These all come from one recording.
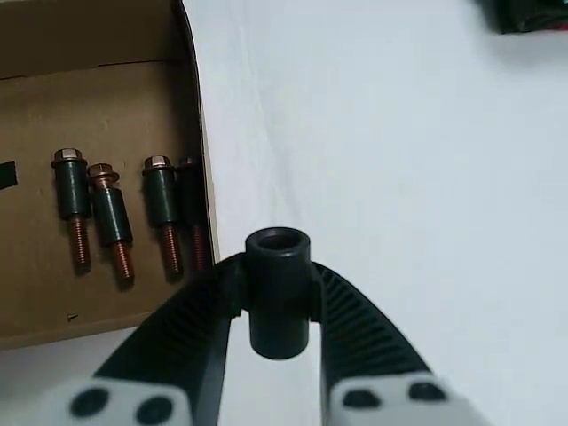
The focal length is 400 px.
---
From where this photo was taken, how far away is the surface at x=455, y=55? 11.1 inches.
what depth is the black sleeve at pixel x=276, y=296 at 5.0 inches.
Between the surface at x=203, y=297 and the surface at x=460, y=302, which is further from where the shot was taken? The surface at x=460, y=302.
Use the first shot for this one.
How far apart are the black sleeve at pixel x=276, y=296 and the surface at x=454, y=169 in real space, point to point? 7.3 inches.
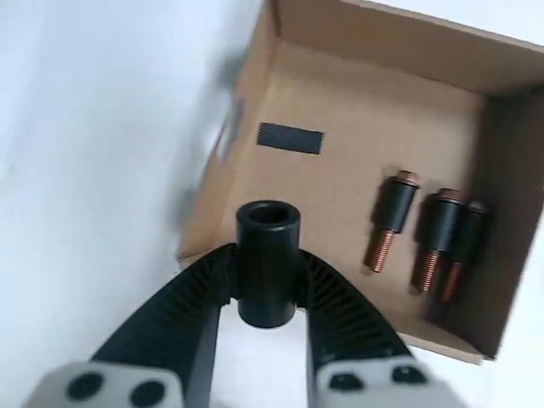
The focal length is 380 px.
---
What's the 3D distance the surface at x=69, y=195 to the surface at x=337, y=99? 8.6 inches.
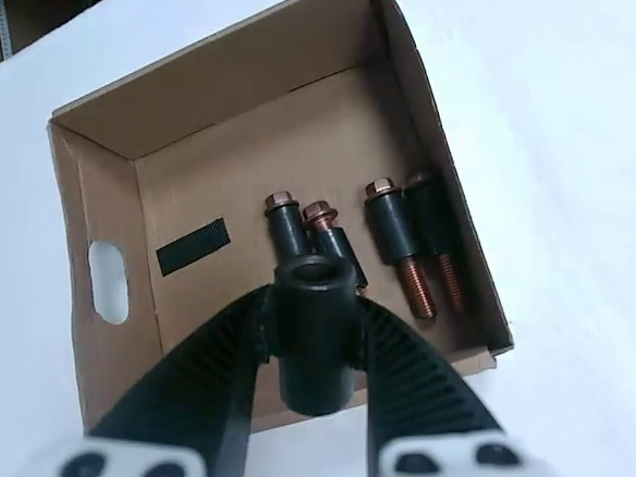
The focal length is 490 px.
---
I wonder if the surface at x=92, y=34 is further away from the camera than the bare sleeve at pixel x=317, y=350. Yep.
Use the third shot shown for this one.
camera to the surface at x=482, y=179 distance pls 9.7 inches.
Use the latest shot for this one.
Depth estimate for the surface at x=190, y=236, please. 11.6 inches.
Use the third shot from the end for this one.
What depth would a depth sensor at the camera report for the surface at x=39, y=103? 10.5 inches.
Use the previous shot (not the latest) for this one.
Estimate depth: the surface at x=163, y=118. 11.6 inches.
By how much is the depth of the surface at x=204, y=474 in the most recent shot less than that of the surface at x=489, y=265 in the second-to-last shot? 6.6 inches.
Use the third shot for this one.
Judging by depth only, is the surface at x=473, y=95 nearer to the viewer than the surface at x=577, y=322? Nope.
